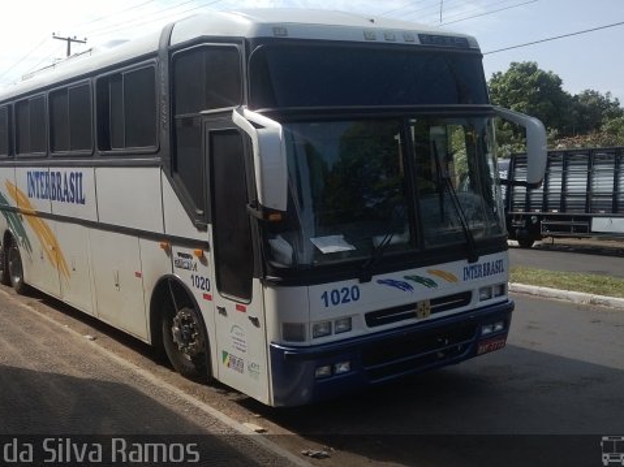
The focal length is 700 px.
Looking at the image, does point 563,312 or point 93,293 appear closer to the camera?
point 93,293

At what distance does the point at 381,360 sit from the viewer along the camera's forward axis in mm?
5159

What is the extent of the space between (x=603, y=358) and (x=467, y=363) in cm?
145

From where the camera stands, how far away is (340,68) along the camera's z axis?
5.05m

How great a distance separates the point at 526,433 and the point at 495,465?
25.3 inches

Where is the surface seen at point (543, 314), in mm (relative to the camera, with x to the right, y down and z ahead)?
(3115, 1087, 9543)

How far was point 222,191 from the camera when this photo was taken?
5.11m

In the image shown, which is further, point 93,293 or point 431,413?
point 93,293

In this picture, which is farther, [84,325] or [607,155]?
[607,155]

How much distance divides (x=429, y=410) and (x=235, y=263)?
199cm

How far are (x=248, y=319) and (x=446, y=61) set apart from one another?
8.53ft

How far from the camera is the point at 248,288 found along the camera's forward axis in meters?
4.96

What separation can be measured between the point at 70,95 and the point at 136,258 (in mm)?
2377

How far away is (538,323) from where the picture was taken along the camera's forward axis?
8936mm

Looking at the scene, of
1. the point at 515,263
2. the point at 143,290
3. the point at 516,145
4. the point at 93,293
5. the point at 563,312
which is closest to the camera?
the point at 143,290

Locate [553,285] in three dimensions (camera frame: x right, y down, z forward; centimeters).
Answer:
(383, 83, 1128)

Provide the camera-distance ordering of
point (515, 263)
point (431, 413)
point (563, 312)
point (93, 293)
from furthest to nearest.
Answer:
point (515, 263), point (563, 312), point (93, 293), point (431, 413)

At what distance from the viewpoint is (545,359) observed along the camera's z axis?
7104 millimetres

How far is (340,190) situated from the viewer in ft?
16.0

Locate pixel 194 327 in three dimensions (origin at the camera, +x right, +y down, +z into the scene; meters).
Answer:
(-1.00, 0.80, 5.91)

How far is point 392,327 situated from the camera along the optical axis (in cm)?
513

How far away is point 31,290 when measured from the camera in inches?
429

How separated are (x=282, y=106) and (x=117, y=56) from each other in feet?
8.95
